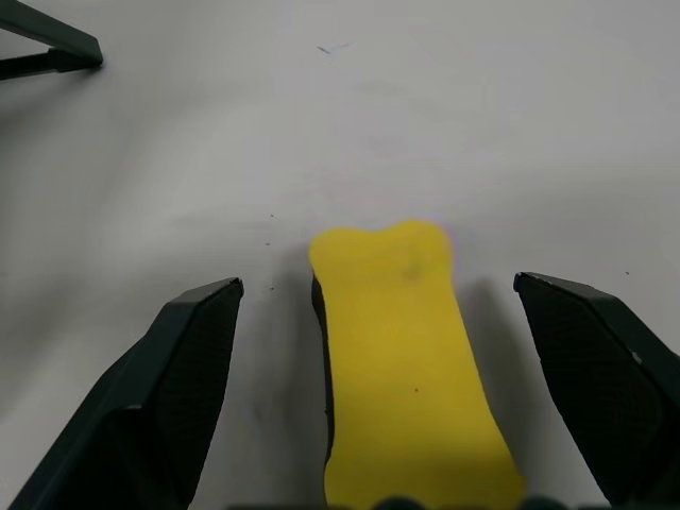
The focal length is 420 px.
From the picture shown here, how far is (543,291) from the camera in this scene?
3.48 inches

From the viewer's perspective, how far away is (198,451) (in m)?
0.074

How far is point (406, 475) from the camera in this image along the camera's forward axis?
76mm

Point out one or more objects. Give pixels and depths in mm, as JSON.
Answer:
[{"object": "eraser", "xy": [401, 351], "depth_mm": 91}]

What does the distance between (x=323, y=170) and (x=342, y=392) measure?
0.254 ft

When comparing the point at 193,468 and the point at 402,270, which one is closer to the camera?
the point at 193,468

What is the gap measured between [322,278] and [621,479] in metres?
0.067

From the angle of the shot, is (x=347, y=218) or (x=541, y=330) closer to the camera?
(x=541, y=330)

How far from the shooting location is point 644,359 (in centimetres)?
6.4

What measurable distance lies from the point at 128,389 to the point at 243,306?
2.21 inches

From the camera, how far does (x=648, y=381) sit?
6.2 cm

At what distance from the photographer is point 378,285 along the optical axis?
0.100 meters

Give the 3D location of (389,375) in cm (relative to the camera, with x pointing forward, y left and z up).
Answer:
(8.8, -1.2, -2.6)

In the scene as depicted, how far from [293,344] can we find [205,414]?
0.036m

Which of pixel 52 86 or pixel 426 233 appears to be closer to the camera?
pixel 426 233

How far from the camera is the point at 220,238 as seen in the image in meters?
0.127

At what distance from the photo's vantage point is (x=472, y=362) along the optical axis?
3.58 inches

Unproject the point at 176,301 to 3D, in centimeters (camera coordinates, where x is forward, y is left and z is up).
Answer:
(7.9, 3.0, -0.9)
